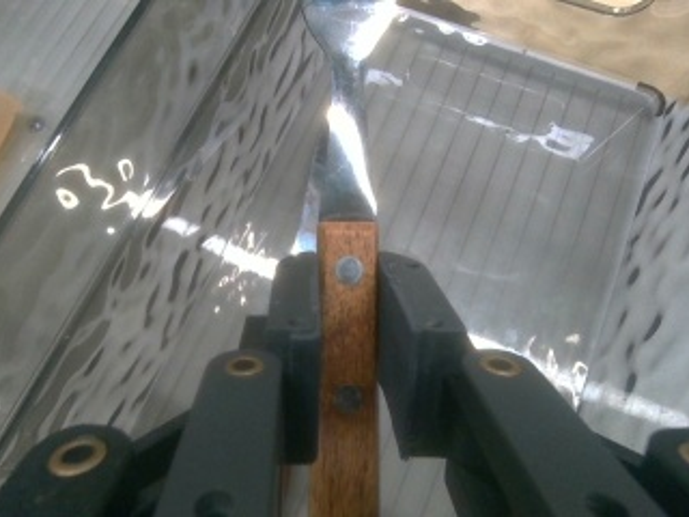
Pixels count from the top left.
How far from the camera would you say the wood-handled steel utensil at pixel x=347, y=356 is?
A. 14.5 centimetres
B. 8.4 centimetres
B. 8.4 centimetres
From the camera, how far is the spot at x=3, y=362?
A. 44.8 centimetres
B. 24.6 centimetres
C. 13.5 centimetres
D. 81.5 centimetres
C. 13.5 centimetres
What depth does the camera see the spot at x=339, y=294 at?
A. 17.2 centimetres
B. 2.0 centimetres
C. 4.1 centimetres
D. 8.4 centimetres
D. 8.4 centimetres
Quick one: depth of the spot at x=672, y=46?
A. 20.3 centimetres
B. 33.2 centimetres
A. 20.3 centimetres
how far away is the wood-handled steel utensil at pixel x=347, y=356 from the spot at x=276, y=78
A. 20.4 centimetres
B. 7.5 centimetres
C. 12.4 centimetres
C. 12.4 centimetres
How far does the spot at x=237, y=173 lie from the point of view of this shot?
A. 9.3 centimetres
B. 17.1 centimetres
B. 17.1 centimetres
Measure how far the spot at x=3, y=362 and the spot at x=128, y=414 are from each other.
A. 0.6 centimetres
B. 2.3 centimetres
C. 4.5 centimetres
D. 1.2 centimetres
C. 4.5 centimetres
